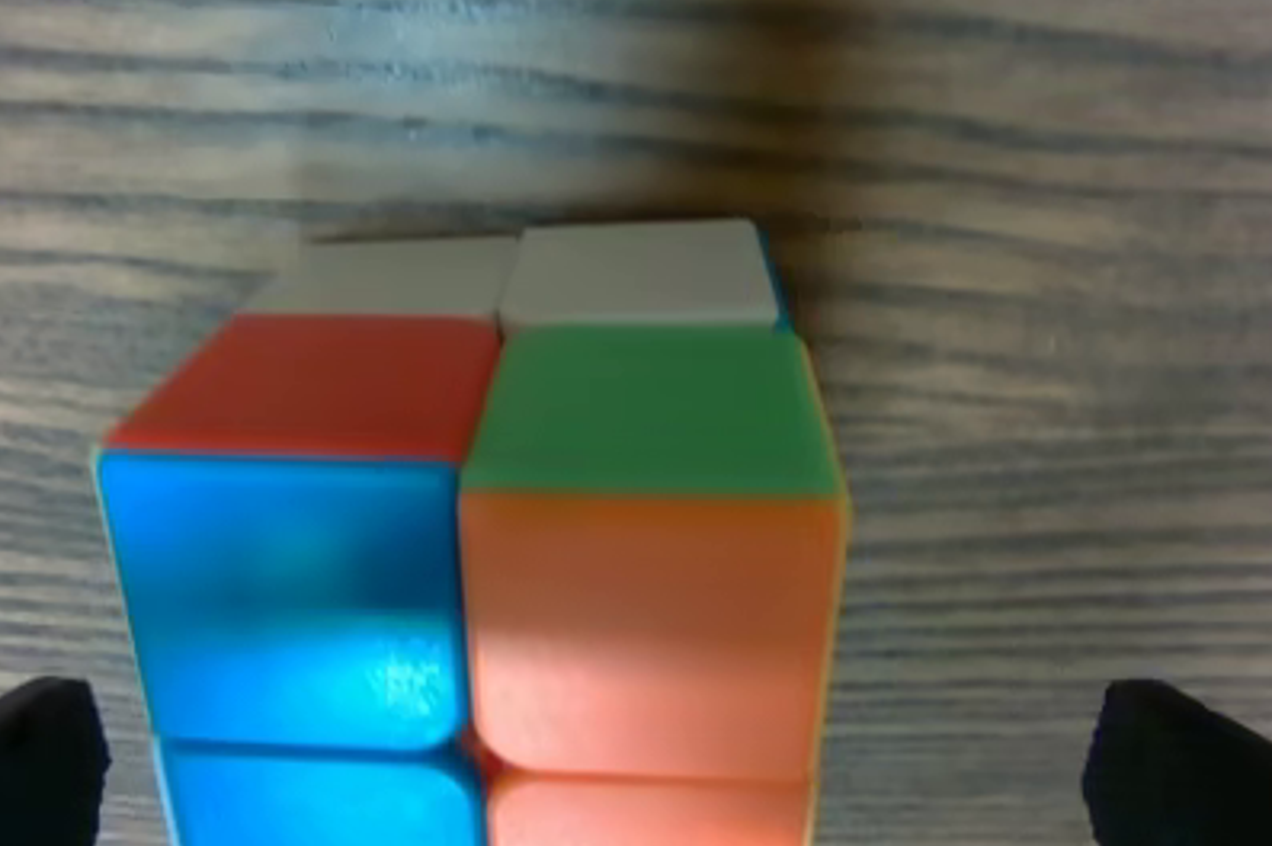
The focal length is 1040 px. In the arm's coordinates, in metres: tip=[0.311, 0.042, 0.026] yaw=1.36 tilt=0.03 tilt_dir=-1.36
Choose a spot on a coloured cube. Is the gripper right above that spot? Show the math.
Coloured cube: pixel (328, 844)
Going straight down, the gripper lands at: (578, 742)
Error right in the picture ≈ -0.018 m
Error up in the picture ≈ 0.004 m
Picture right, in the arm's axes = (cos(yaw), sin(yaw)) = (cos(1.36), sin(1.36)) = (0.209, 0.978)
Picture up, in the arm's axes = (-sin(yaw), cos(yaw)) = (-0.978, 0.209)
Move = error right × picture right + error up × picture up = -0.018 × (0.209, 0.978) + 0.004 × (-0.978, 0.209) = (-0.008, -0.017) m
Goal = tip + move = (0.311, 0.042) + (-0.008, -0.017) = (0.303, 0.025) m
Distance to move = √((-0.008)² + (-0.017)²) = 0.019 m
Lined up (within 0.02 m)? 0.019 < 0.02, so yes
